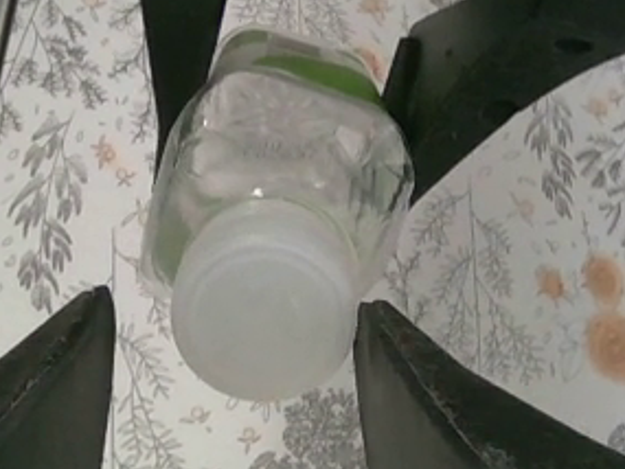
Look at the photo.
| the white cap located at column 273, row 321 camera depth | 14.9 cm |
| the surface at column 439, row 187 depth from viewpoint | 52.9 cm |
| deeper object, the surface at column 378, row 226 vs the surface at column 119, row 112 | the surface at column 119, row 112 |
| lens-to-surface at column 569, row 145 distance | 57.3 cm |
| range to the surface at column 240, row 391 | 15.3 cm |
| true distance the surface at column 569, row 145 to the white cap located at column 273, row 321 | 46.4 cm |
